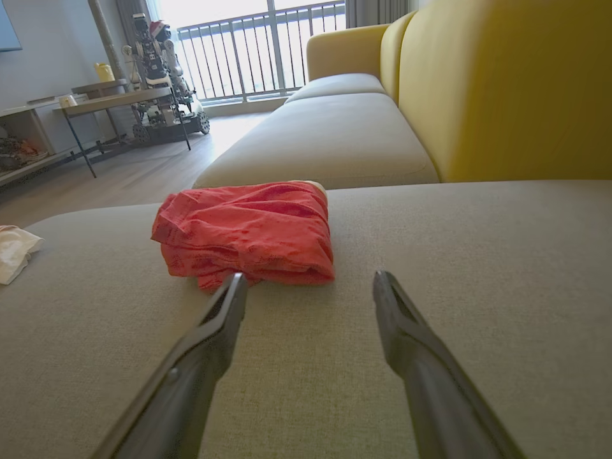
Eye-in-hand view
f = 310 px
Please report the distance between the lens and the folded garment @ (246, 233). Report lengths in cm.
26.0 cm
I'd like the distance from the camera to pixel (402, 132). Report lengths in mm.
868 mm
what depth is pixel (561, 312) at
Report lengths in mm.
222 mm
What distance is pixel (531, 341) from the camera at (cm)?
20.5 cm
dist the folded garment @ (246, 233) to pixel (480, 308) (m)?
0.192 m
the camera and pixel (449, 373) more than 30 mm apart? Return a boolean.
true
